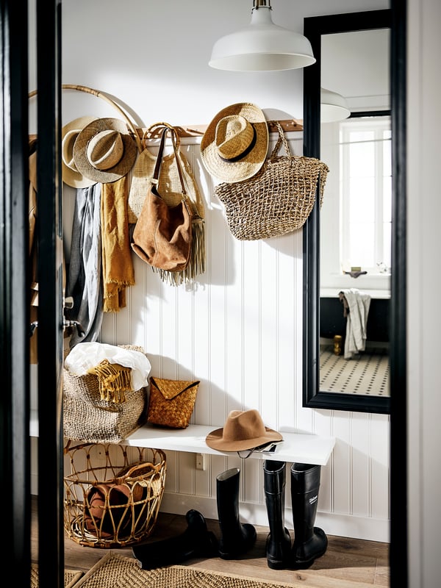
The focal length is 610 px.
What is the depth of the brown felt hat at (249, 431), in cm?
256.1
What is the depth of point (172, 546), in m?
2.545
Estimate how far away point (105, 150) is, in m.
2.754
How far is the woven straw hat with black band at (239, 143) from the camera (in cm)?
256.1
